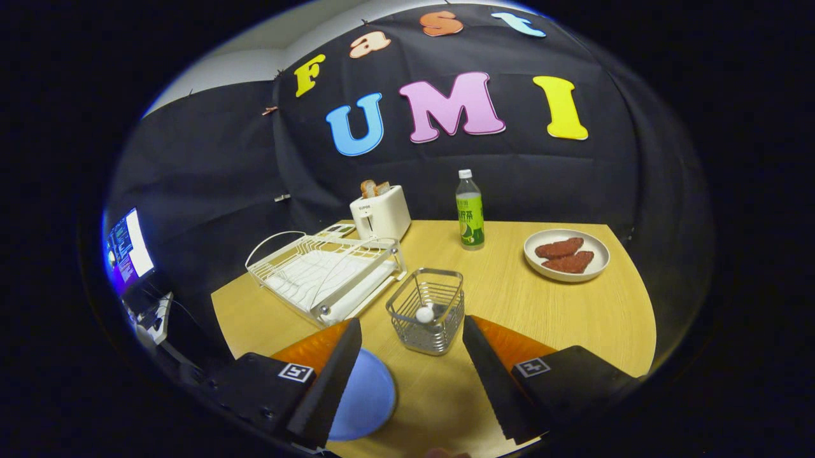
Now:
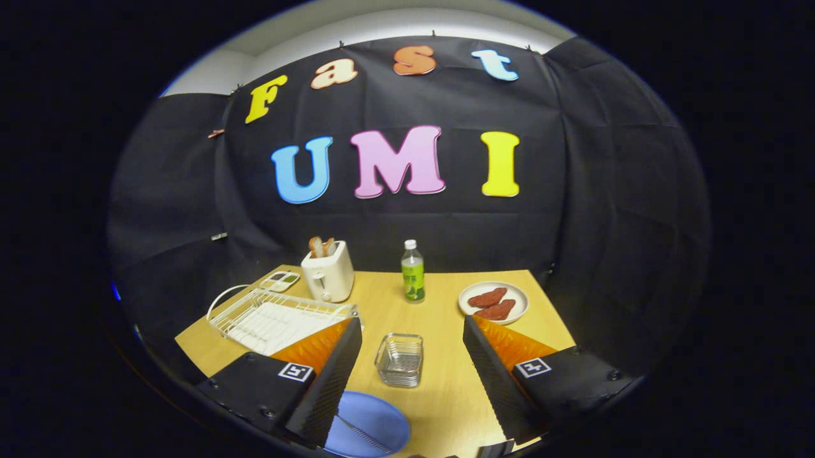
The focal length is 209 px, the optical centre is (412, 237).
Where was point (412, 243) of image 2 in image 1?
[467, 172]
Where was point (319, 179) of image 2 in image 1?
[373, 130]
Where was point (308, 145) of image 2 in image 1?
[359, 102]
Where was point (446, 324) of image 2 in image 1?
[506, 274]
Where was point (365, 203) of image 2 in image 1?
[422, 148]
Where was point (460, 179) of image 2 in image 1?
[520, 120]
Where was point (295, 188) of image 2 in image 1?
[352, 142]
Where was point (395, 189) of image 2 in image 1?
[451, 131]
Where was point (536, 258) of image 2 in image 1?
[616, 218]
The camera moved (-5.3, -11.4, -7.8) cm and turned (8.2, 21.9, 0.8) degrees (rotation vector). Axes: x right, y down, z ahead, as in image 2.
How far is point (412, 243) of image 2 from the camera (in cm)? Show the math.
Same point in image 1: (467, 172)
Lens distortion: too large to triangulate
Depth by eye ~ 53.4 cm
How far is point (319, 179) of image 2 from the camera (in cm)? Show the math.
Same point in image 1: (373, 130)
Lens distortion: too large to triangulate
Depth by eye ~ 75.9 cm
